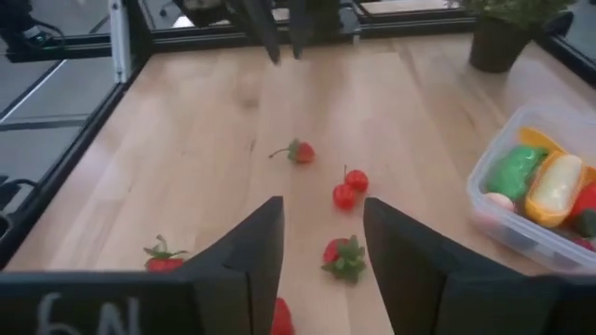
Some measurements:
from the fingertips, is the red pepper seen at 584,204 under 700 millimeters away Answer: Yes.
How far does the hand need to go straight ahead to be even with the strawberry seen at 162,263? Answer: 11.6 centimeters.
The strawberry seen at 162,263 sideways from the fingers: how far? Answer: Left 12.6 centimeters.
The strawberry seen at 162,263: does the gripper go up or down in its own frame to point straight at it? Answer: Down.
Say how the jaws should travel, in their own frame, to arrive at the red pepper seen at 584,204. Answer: Right 24.8 centimeters; down 7.1 centimeters; forward 14.6 centimeters.
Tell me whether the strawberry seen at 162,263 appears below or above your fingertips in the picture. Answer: Below.
